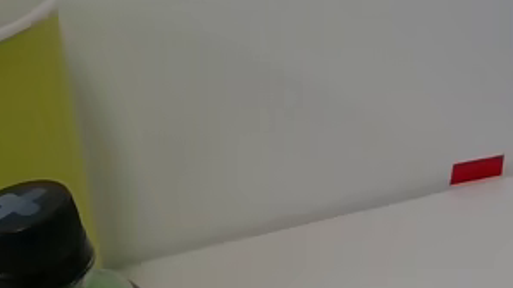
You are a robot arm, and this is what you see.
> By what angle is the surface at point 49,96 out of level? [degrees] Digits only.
83
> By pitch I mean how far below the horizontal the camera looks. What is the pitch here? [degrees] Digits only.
26
